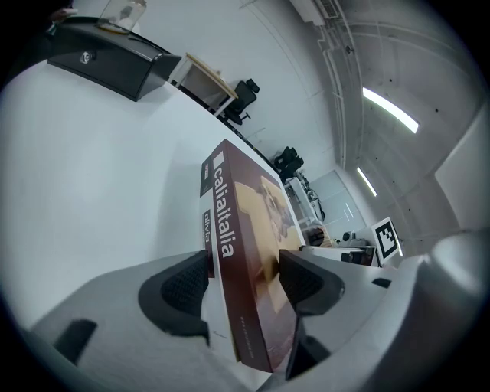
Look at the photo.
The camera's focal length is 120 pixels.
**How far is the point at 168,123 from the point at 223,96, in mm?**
about 2876 mm

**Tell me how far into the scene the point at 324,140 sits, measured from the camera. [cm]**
about 347.8 cm

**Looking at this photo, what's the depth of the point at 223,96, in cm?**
about 210.2 cm

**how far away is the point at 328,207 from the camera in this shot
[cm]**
about 429.6 cm

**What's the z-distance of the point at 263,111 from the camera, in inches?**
about 99.9 in

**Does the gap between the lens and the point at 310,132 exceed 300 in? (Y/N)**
N

